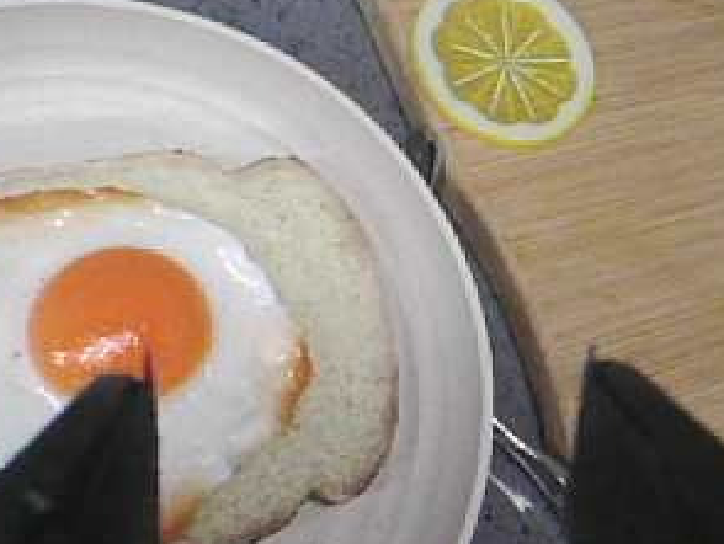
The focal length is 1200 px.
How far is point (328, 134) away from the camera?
328 mm

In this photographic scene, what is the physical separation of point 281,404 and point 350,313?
3.2 cm

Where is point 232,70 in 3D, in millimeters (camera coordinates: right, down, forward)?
(-36, -56, 330)

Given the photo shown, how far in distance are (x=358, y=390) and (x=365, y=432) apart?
0.01 meters

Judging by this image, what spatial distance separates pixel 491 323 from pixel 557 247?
1.12 inches

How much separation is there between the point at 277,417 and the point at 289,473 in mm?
13

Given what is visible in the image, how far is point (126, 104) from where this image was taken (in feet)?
1.08

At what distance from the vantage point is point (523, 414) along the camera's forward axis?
0.33 m

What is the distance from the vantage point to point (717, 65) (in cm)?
38.2

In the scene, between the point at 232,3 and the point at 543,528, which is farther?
the point at 232,3

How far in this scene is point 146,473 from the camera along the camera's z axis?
0.12 m

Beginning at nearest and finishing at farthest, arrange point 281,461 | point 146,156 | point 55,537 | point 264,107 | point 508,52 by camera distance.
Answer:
point 55,537 → point 281,461 → point 146,156 → point 264,107 → point 508,52

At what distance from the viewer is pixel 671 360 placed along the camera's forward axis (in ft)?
1.09

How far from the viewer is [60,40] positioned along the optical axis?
0.32 metres

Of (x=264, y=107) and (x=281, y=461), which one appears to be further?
(x=264, y=107)

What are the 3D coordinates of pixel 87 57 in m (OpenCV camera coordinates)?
(-0.075, -0.058, 0.327)

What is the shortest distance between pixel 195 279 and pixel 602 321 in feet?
0.37

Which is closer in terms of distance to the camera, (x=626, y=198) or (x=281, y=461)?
(x=281, y=461)

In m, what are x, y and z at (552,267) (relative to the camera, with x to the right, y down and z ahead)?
(0.053, -0.001, 0.336)

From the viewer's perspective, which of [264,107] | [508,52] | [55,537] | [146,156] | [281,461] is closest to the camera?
[55,537]

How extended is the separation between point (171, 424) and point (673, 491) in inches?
7.89

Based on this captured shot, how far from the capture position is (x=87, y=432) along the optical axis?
0.10m

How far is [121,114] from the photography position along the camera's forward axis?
0.33 metres
